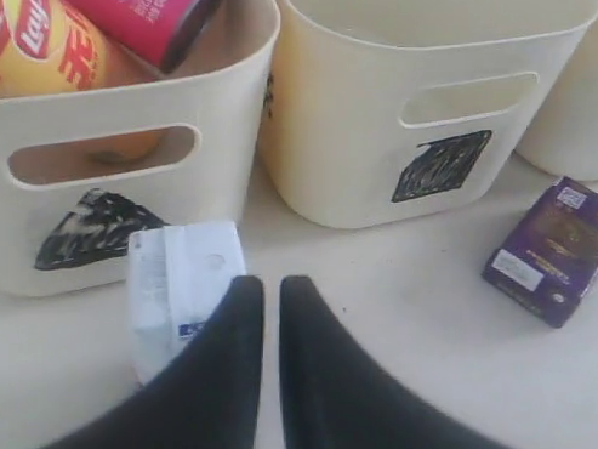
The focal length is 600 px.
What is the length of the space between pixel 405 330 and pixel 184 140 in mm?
161

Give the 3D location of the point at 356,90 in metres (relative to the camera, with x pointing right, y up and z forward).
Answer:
(0.027, 0.064, 0.284)

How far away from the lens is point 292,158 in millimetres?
353

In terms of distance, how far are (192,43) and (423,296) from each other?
198mm

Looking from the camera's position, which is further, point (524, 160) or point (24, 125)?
point (524, 160)

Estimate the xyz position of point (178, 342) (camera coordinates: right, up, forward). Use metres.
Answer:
(-0.042, -0.041, 0.212)

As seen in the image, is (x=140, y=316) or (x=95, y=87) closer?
(x=140, y=316)

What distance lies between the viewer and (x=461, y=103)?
1.406 feet

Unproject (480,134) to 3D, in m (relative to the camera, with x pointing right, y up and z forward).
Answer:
(0.102, 0.051, 0.338)

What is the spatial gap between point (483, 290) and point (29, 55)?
27.5cm

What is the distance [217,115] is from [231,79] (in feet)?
0.064

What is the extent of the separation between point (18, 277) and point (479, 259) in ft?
0.876

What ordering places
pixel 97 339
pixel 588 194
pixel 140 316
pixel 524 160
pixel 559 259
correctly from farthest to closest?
1. pixel 524 160
2. pixel 588 194
3. pixel 559 259
4. pixel 97 339
5. pixel 140 316

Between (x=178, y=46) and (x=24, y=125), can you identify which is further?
(x=178, y=46)

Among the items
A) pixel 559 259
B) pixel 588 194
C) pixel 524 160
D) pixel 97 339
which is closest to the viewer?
pixel 97 339

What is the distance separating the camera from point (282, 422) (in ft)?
0.309

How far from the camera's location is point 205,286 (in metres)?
0.221

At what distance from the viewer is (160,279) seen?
22.3cm

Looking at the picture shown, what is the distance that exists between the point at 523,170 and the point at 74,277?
1.038 ft

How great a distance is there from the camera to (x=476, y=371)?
328mm

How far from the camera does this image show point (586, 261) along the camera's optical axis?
348 mm

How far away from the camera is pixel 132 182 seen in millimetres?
274

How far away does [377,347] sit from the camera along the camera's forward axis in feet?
1.087
